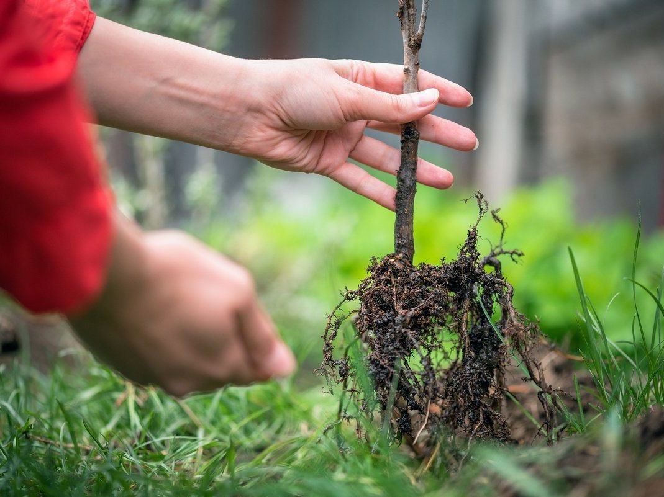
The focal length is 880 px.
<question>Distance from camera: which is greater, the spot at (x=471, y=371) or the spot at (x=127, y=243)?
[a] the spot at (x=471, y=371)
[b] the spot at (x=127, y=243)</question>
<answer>[a] the spot at (x=471, y=371)</answer>
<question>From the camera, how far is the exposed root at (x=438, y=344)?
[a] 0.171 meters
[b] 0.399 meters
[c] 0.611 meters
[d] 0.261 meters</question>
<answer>[c] 0.611 meters</answer>
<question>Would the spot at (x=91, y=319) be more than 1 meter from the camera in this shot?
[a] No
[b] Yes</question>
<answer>[a] No</answer>
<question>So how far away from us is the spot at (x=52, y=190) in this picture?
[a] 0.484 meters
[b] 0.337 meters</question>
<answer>[a] 0.484 meters</answer>
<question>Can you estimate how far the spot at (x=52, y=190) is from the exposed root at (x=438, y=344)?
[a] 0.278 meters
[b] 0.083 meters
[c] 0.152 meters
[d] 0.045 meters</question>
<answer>[a] 0.278 meters</answer>
